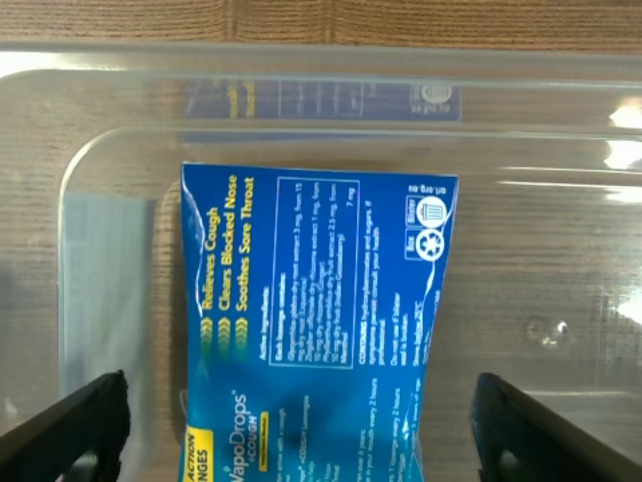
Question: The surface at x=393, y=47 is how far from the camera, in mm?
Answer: 165 millimetres

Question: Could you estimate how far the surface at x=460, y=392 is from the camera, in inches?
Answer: 6.8 inches

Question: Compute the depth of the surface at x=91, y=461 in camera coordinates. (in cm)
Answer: 8.0 centimetres

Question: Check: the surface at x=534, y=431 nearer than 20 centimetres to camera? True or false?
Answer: true

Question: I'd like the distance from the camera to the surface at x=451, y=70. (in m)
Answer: 0.166 metres

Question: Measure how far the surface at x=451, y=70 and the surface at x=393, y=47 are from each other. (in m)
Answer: 0.023 metres

